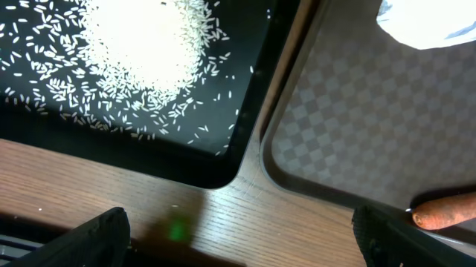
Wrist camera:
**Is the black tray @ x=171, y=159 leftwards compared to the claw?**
yes

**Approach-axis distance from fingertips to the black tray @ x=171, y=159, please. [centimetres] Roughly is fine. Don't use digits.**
thirteen centimetres

